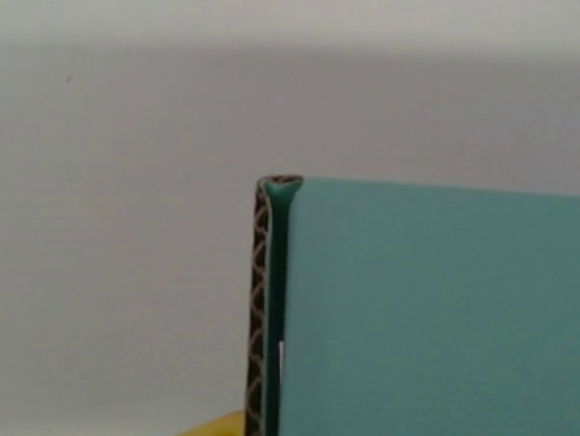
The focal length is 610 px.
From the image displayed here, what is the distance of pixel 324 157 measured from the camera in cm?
24.0

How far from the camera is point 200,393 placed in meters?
0.196

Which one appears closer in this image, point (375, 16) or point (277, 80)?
point (277, 80)

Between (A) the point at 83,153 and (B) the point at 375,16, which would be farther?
(B) the point at 375,16

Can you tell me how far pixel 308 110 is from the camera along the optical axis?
24.5 cm

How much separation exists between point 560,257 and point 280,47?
205 mm

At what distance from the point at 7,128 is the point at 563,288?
192 mm

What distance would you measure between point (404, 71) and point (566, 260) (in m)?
0.218

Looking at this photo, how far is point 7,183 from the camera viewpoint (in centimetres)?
19.8

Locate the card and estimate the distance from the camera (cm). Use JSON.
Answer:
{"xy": [526, 391], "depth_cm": 5.3}

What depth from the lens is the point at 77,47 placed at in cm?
22.2

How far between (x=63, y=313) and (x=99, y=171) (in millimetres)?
50

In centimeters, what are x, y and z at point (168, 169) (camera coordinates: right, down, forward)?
(-4.3, -1.7, 21.8)

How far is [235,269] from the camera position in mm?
214

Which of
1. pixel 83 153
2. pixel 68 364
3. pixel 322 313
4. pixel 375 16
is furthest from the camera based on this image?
pixel 375 16

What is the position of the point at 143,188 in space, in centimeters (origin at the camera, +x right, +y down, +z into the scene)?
(-5.1, -1.0, 21.2)

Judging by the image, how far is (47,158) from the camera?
205 millimetres

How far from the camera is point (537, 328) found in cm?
5.6
